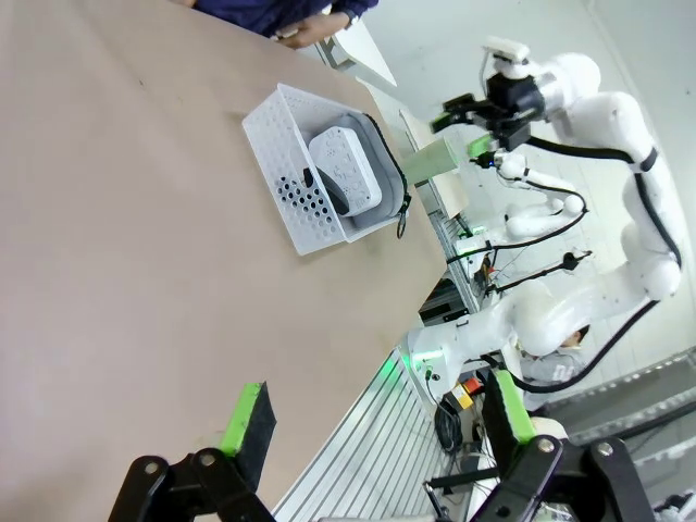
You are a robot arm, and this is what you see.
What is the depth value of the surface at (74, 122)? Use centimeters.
About 26.1 cm.
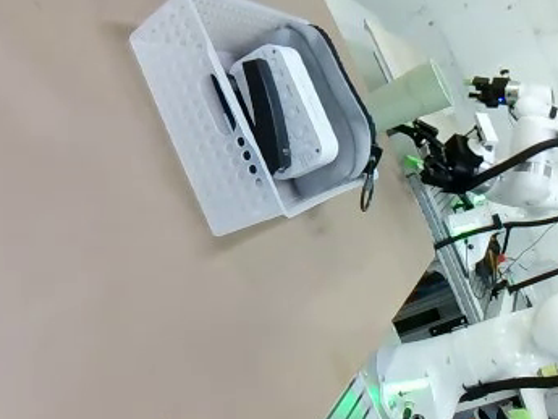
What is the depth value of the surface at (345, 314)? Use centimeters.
About 65.4 cm.
